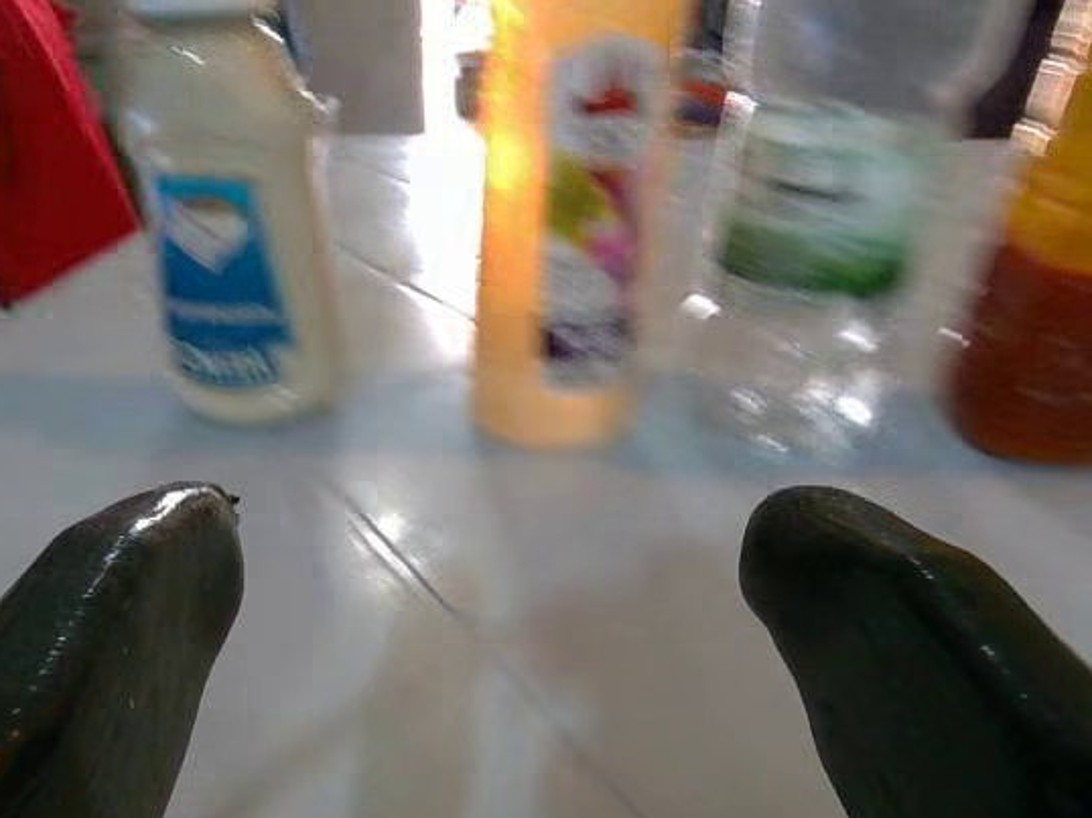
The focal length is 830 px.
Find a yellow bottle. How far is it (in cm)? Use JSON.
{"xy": [579, 65], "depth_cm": 20.8}
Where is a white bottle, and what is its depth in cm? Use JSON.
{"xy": [224, 126], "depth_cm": 23.4}
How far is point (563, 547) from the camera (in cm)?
23.3
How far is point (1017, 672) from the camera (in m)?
0.063
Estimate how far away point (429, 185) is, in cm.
51.6
